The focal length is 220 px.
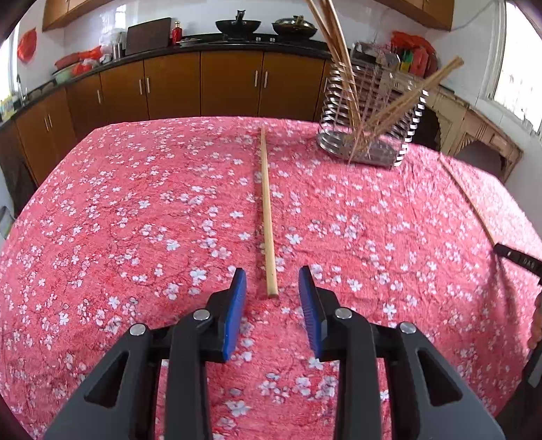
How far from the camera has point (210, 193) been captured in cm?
20.2

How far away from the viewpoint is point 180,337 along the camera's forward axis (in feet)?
0.208

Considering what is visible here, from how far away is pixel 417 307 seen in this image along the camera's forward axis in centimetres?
13.5

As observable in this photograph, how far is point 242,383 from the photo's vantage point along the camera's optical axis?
9.5cm

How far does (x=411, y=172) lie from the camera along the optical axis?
289 millimetres

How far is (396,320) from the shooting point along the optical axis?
0.128 meters

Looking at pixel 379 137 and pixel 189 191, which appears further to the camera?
pixel 379 137

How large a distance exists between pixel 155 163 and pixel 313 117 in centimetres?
133.2

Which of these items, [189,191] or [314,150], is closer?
[189,191]

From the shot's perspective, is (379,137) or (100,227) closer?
(100,227)

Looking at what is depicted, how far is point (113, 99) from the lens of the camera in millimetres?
1009

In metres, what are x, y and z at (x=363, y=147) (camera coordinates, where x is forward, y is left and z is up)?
(0.262, -0.125, 0.098)

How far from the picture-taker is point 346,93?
0.223 meters

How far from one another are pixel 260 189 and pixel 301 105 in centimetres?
128.0

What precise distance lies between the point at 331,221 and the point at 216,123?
25.2cm

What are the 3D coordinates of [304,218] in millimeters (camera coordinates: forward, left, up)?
(191, -29, 2)

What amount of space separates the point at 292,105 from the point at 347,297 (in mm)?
1371

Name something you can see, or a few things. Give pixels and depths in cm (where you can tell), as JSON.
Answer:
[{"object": "pink blossom-print tablecloth", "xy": [133, 219], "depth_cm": 16.7}, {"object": "wire utensil holder", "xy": [369, 111]}]
